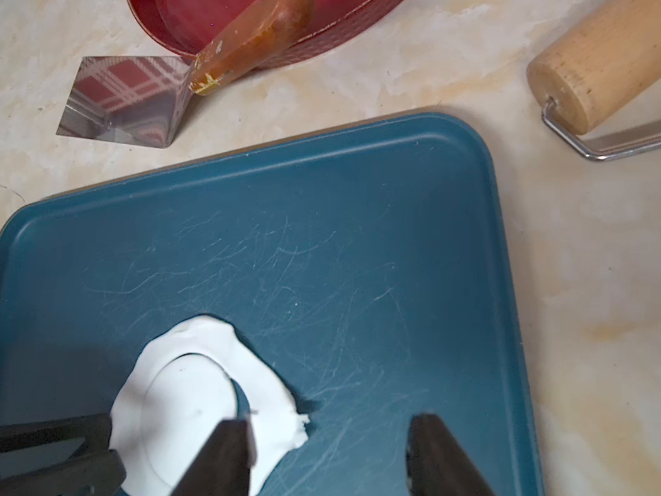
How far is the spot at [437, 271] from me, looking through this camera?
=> ~8.3 in
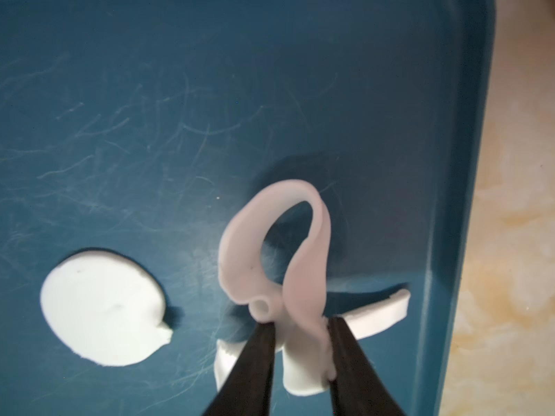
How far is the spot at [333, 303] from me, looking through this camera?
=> ~4.9 in
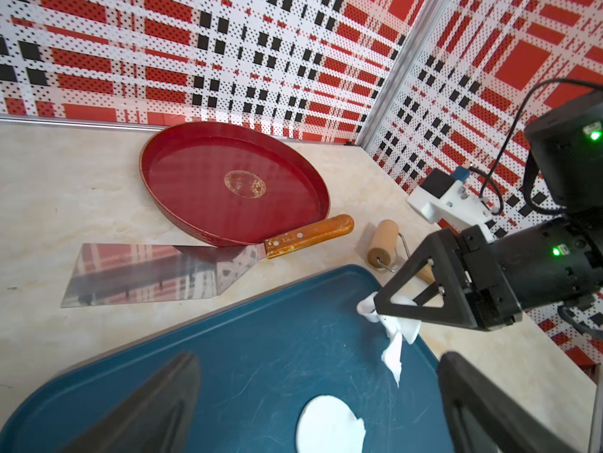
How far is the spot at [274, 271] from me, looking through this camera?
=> ~13.5 in
